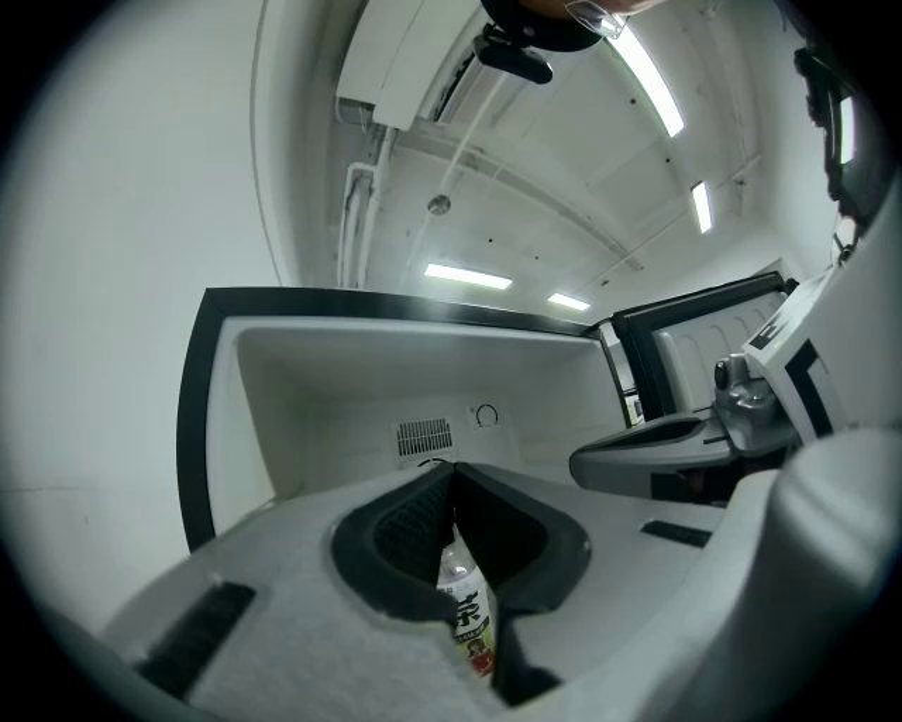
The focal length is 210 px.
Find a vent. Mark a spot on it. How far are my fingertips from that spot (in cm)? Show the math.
Where the fingertips would meet: at (464, 458), depth ≈ 11.0 cm
Vent: at (427, 437), depth ≈ 32.1 cm
Forward = object depth - fingertip depth = 32.1 - 11.0 = 21.1 cm
Right of the fingertips ≈ -4.3 cm
Down from the fingertips ≈ 6.8 cm
Distance = sqrt(forward^2 + right^2 + down^2) = sqrt(21.1^2 + (-4.3)^2 + 6.8^2) = 22.6 cm
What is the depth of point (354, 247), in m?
1.761
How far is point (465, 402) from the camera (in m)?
0.362
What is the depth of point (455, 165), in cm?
172.7
